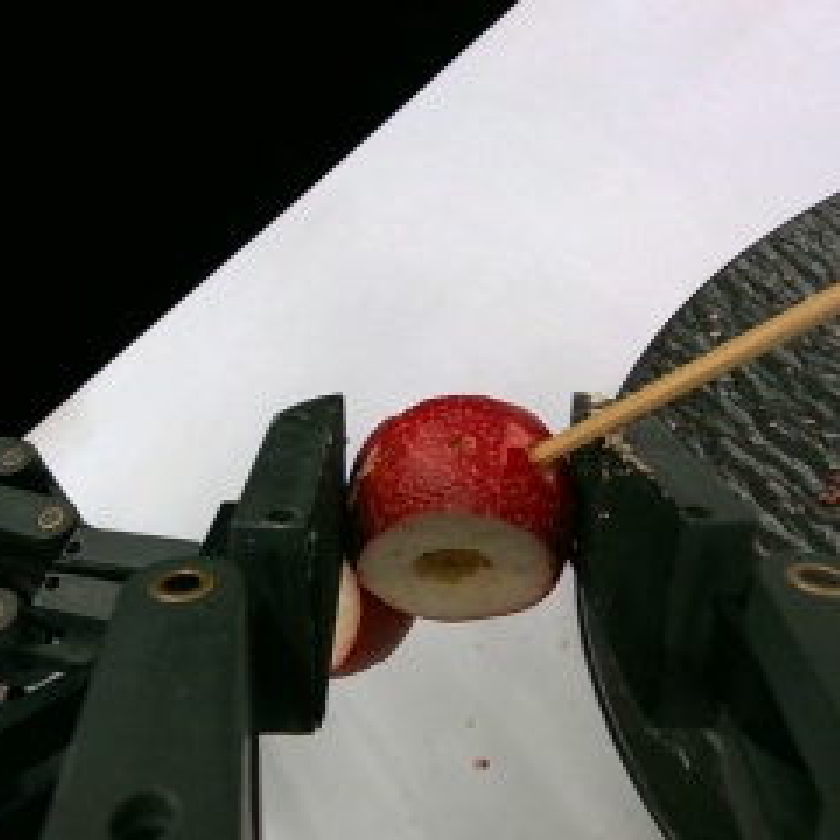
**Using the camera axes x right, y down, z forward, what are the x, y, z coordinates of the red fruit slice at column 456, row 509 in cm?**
[0.6, 1.0, 8.9]

